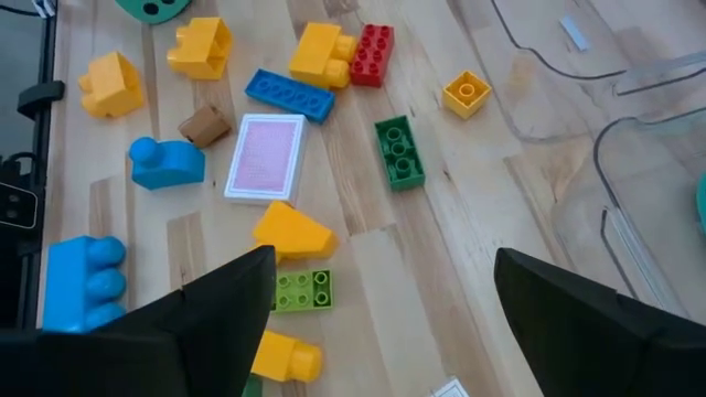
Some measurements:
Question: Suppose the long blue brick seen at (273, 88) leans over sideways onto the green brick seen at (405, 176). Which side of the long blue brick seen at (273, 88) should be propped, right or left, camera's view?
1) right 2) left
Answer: 1

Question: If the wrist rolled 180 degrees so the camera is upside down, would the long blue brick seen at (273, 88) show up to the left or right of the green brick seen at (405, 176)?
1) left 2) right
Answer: 2

